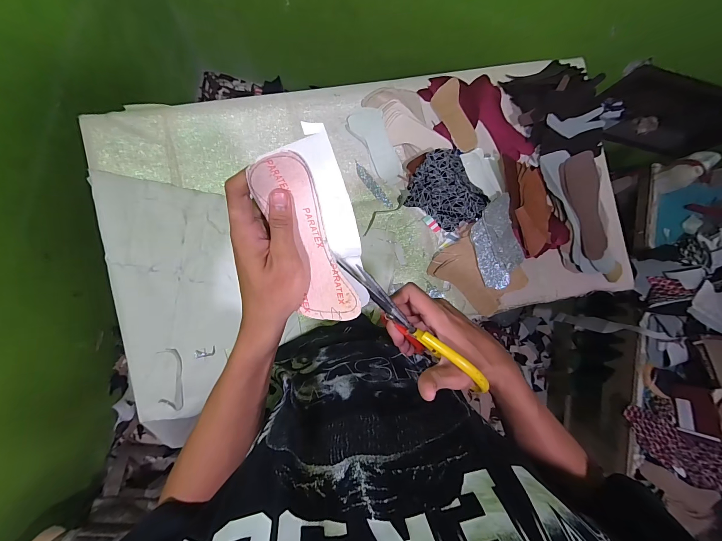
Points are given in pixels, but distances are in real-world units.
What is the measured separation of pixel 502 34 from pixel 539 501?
52.90 inches

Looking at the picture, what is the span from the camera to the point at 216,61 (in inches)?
52.85

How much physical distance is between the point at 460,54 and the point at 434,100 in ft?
1.987

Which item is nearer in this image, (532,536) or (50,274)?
(532,536)

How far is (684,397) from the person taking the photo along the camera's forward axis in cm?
87.9

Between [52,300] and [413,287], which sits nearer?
[413,287]

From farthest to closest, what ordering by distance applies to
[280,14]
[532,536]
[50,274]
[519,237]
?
[280,14]
[50,274]
[519,237]
[532,536]

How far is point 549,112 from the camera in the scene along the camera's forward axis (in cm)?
71.3

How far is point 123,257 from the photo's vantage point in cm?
62.5

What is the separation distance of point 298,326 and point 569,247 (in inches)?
26.99

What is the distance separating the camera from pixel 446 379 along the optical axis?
0.284 metres

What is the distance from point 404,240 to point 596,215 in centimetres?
47.9

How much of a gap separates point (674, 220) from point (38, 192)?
176.3cm

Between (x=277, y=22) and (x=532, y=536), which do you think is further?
(x=277, y=22)

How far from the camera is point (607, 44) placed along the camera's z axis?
90.8 centimetres

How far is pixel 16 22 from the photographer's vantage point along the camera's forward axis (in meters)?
0.609

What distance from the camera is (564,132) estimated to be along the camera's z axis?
0.714 meters

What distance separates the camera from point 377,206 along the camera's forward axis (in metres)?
0.710

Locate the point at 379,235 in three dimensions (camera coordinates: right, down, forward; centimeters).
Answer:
(4.2, -8.0, 70.8)

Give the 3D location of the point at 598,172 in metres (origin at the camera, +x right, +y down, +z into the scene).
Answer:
(0.585, -0.242, 0.750)

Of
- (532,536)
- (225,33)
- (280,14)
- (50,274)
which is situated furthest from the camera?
(225,33)

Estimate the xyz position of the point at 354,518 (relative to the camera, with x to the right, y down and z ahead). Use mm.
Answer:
(-4, 160, 197)

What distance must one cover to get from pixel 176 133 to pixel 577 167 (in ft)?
3.045
